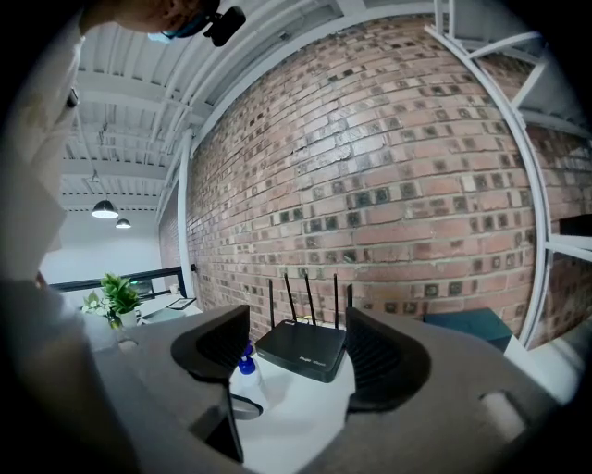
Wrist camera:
The depth of the point at 346,275 is 463 millimeters.
In this image, the depth of the point at 248,142 is roughly 731 millimeters.
The distance from the camera to the point at 411,298 is 344 millimeters.
The point at 314,224 is at a depth of 523 millimeters.
For the point at 274,336 versus the point at 231,241, closer to the camera is the point at 274,336.
The range from the camera to the point at 217,143 is 972 millimeters.
